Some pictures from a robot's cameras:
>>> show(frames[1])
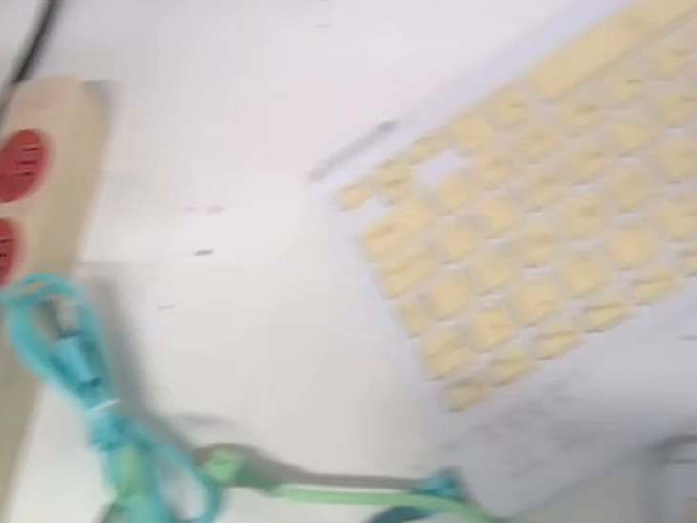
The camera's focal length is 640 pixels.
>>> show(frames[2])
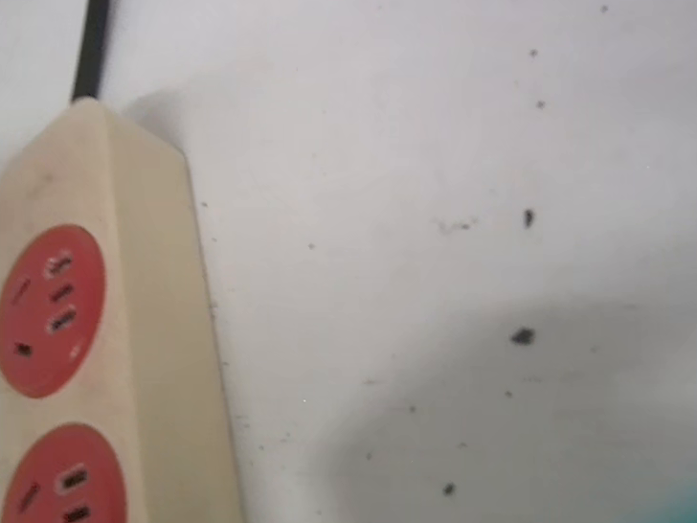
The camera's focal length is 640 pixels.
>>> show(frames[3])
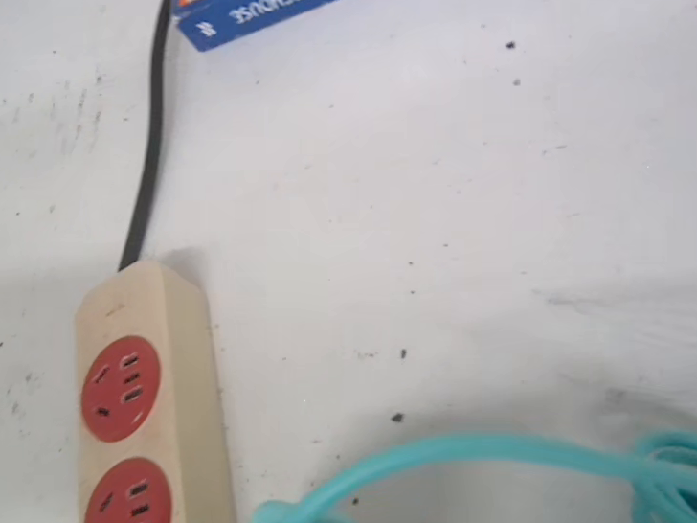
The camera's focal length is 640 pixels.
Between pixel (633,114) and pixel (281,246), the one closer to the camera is pixel (633,114).
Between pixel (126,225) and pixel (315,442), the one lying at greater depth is pixel (126,225).
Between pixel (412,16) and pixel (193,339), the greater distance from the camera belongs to pixel (412,16).
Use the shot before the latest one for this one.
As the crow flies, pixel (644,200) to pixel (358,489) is 0.068 m.
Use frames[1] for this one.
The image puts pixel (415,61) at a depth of 0.297 m.
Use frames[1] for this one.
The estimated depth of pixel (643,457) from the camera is 0.203 m.
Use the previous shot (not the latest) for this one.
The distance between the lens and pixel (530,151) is 0.127 m.
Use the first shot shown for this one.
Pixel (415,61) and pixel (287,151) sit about 0.065 m from each other.
